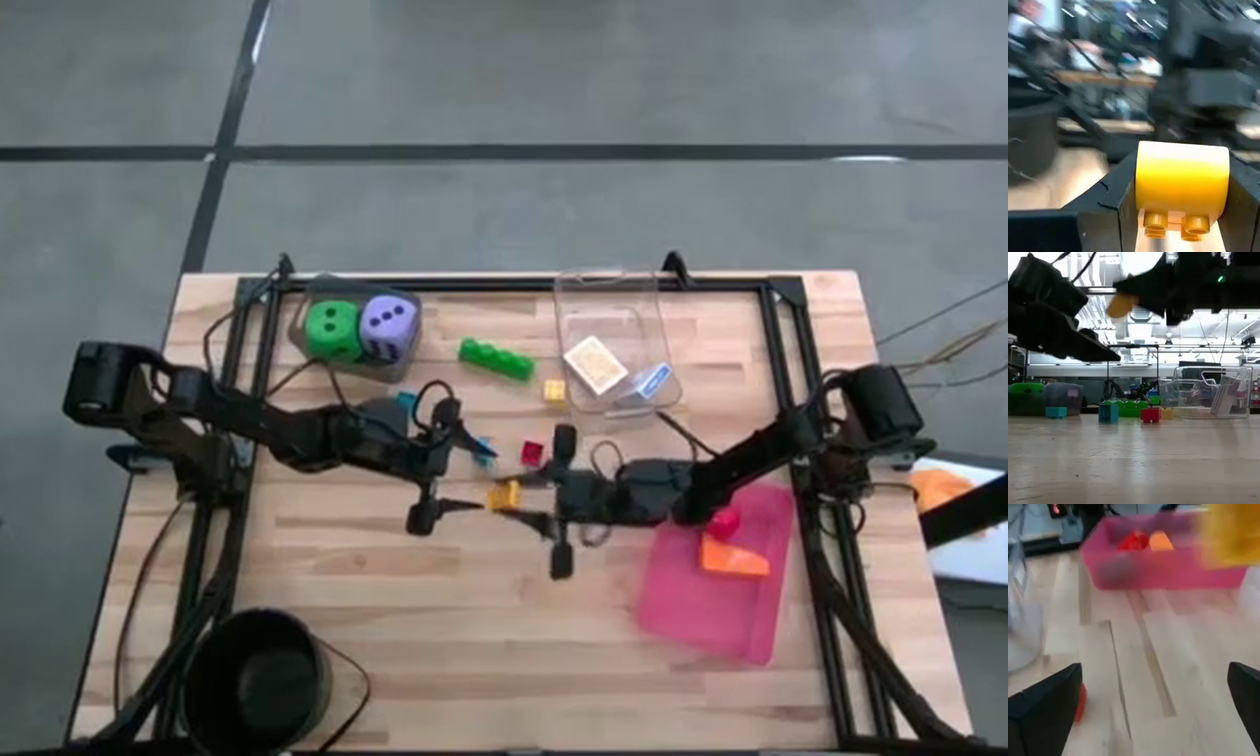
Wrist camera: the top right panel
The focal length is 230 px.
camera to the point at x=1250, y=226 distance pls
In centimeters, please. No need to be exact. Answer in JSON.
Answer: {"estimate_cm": 6}
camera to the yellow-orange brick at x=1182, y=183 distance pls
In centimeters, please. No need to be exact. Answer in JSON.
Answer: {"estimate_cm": 8}
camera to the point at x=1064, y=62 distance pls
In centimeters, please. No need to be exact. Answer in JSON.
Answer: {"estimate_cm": 165}
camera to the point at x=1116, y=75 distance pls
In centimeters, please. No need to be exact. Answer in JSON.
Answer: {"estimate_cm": 149}
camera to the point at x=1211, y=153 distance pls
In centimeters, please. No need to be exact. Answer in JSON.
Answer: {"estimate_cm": 8}
